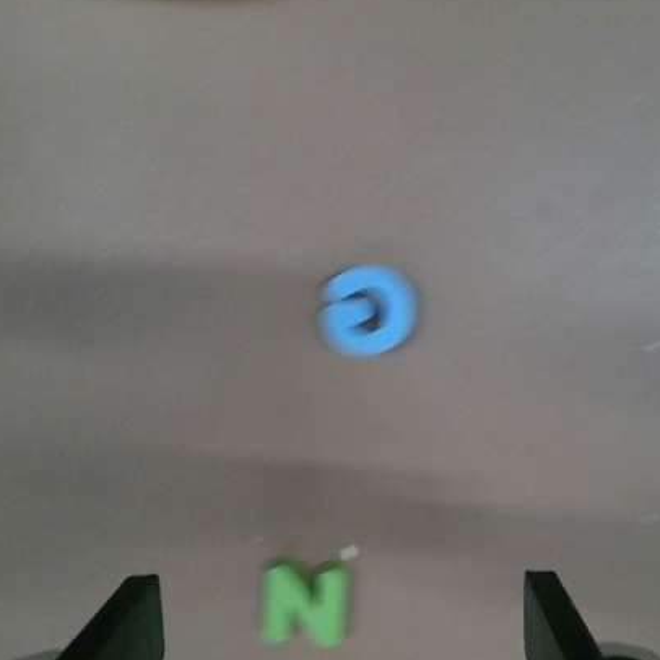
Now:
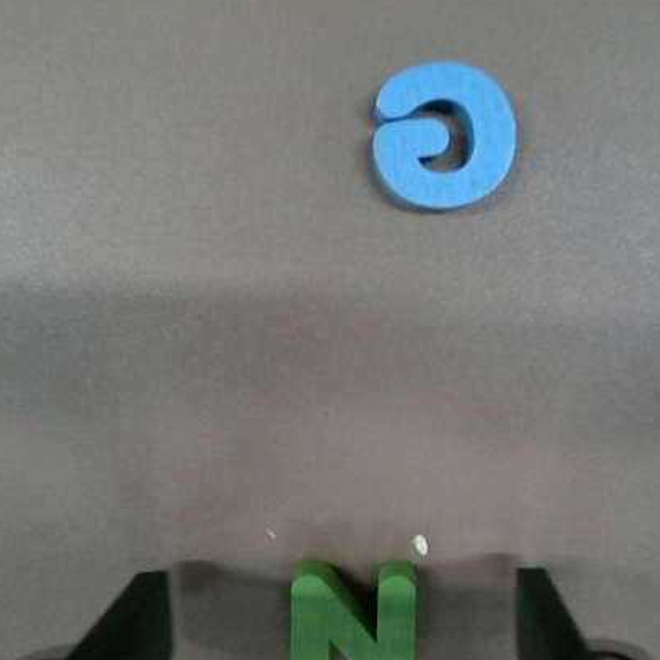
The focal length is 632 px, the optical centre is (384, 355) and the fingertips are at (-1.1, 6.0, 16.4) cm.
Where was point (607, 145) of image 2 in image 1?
[474, 315]
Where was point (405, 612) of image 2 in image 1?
[341, 592]
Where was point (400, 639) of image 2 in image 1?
[335, 608]
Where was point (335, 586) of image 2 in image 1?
[295, 574]
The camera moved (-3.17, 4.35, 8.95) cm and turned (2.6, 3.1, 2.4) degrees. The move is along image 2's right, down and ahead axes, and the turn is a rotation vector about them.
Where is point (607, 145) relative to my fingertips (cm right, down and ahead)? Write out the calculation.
Match in image 1: (474, 315)
Lens distortion: small
Corrected for the turn = (474, 315) rotated by (-2.6, -3.1, -2.4) degrees = (438, 341)
Parallax in y = 341 - 145 = 196 px
Pixels from centre = 341 - 355 = -14 px
Depth = (focal length · move down - pixels from centre · move ahead) / parallax = (632 · 4.35 - (-14) · 8.95) / 196 = (2749.2 - (-125.3)) / 196 = 2874.5 / 196 = 14.7 cm
Right of the camera = (x - centre x) · depth / focal length = (607 - 384) · 14.7 / 632 = 5.2 cm
Down from the camera = (y - centre y) · depth / focal length = (145 - 355) · 14.7 / 632 = -4.9 cm
From the fingertips = (right, down, depth) - fingertips = (5.2, -4.9, 14.7) - (-1.1, 6.0, 16.4) = (6.3, -10.9, -1.7) cm
Between the fingers? no
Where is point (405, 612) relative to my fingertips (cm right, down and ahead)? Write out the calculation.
Match in image 1: (341, 592)
Lens distortion: small
Corrected for the turn = (341, 592) rotated by (-2.6, -3.1, -2.4) degrees = (316, 629)
Parallax in x = 316 - 405 = -89 px
Pixels from centre = 316 - 384 = -68 px
Depth = (focal length · move right - pixels from centre · move ahead) / parallax = (632 · (-3.17) - (-68) · 8.95) / (-89) = (-2003.44 - (-608.6)) / (-89) = -1394.84 / (-89) = 15.7 cm
Right of the camera = (x - centre x) · depth / focal length = (405 - 384) · 15.7 / 632 = 0.5 cm
Down from the camera = (y - centre y) · depth / focal length = (612 - 355) · 15.7 / 632 = 6.4 cm
From the fingertips = (right, down, depth) - fingertips = (0.5, 6.4, 15.7) - (-1.1, 6.0, 16.4) = (1.6, 0.4, -0.7) cm
Between the fingers? yes
